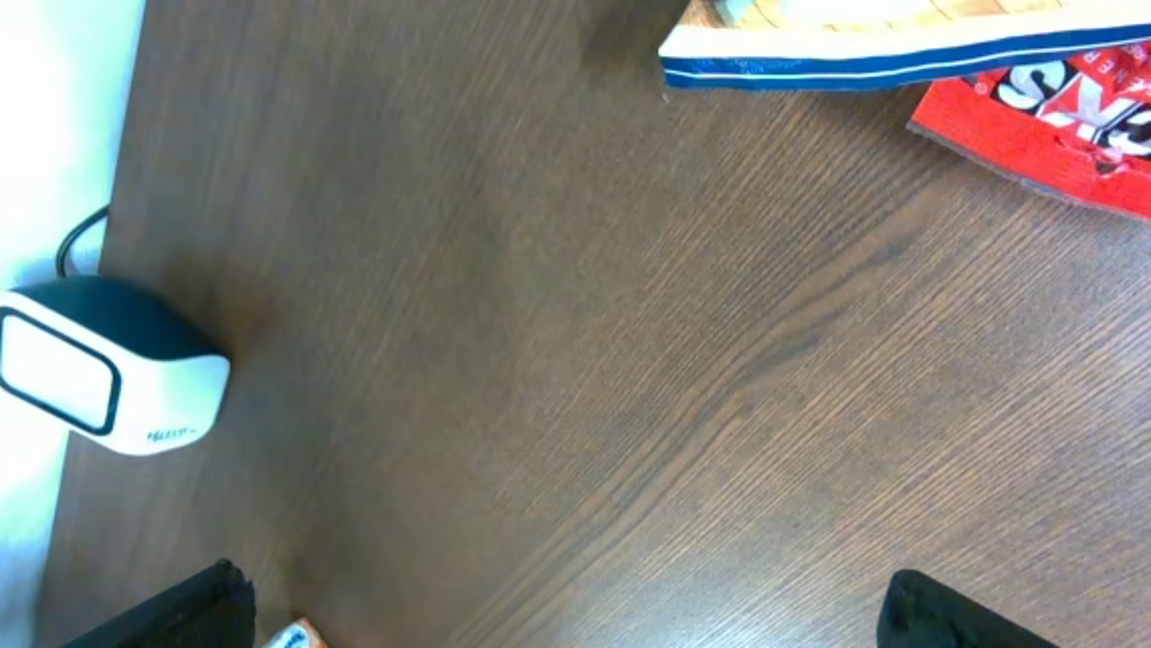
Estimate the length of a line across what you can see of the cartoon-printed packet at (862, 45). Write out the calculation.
Physical span ≈ 12.7 cm
Edges: (663, 45), (1115, 45)
Span in pixels = 1115 - 663 = 452 px
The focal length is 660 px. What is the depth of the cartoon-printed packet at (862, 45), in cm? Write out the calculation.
Depth = focal length × physical span / span in pixels = 660 × 12.7 / 452 = 18.5 cm
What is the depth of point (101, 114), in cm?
42.8
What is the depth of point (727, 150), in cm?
27.6
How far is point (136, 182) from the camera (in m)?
0.448
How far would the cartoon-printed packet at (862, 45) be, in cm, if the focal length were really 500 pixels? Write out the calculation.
Depth = focal length × physical span / span in pixels = 500 × 12.7 / 452 = 14.0 cm
